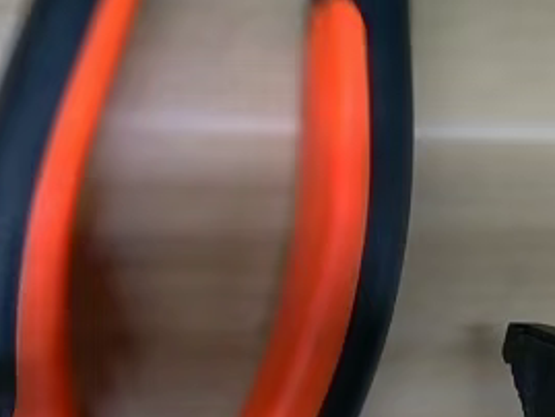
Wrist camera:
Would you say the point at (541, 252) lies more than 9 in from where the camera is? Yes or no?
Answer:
No
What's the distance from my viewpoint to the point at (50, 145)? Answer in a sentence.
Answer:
The camera is separated from the point at (50, 145) by 3.6 in.
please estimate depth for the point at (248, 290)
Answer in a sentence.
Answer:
The camera is separated from the point at (248, 290) by 4.5 in.
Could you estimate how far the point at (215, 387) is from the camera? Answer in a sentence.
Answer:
The point at (215, 387) lies at roughly 4.4 in from the camera.
